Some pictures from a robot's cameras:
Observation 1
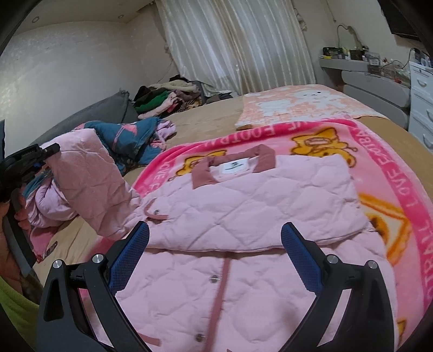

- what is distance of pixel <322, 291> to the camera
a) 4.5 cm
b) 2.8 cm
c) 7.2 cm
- a
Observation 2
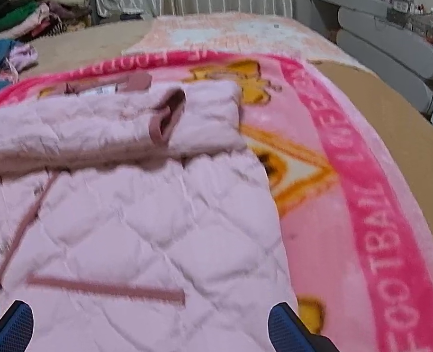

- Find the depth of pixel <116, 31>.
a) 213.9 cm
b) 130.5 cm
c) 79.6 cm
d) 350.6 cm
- b
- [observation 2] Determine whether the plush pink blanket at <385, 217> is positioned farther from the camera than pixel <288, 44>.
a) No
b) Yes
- a
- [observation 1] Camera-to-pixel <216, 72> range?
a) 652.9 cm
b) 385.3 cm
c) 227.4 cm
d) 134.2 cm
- c
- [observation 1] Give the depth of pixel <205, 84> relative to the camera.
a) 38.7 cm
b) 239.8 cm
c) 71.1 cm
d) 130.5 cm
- b
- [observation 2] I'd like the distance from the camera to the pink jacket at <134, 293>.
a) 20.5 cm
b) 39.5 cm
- a
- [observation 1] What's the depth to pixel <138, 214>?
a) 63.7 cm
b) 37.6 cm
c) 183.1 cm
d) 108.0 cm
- b
